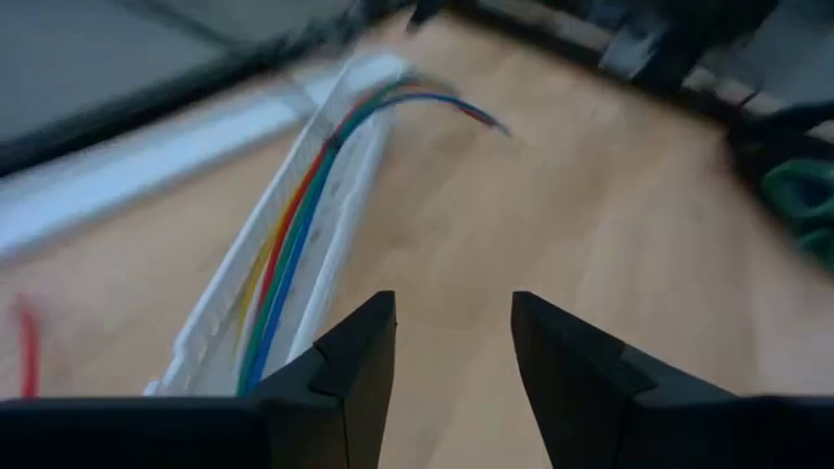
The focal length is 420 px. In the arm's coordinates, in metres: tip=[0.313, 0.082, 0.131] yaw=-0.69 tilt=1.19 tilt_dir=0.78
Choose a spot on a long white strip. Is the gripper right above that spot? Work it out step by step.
Long white strip: pixel (68, 190)
Spot straight below the gripper: below the image
Gap right in the image ~ -0.215 m
Gap up in the image ~ 0.151 m
Image right, in the arm's axes = (cos(yaw), sin(yaw)) = (cos(-0.69), sin(-0.69)) = (0.771, -0.637)
Image up, in the arm's axes = (-sin(yaw), cos(yaw)) = (0.637, 0.771)
Move = gap right * image right + gap up * image up = -0.215 * (0.771, -0.637) + 0.151 * (0.637, 0.771) = (-0.070, 0.253) m
Goal = tip + move = (0.313, 0.082) + (-0.070, 0.253) = (0.243, 0.335) m
Distance to move = sqrt((-0.070)**2 + 0.253**2) = 0.263 m
Lined up (within 0.02 m)? 0.263 >= 0.02, so no
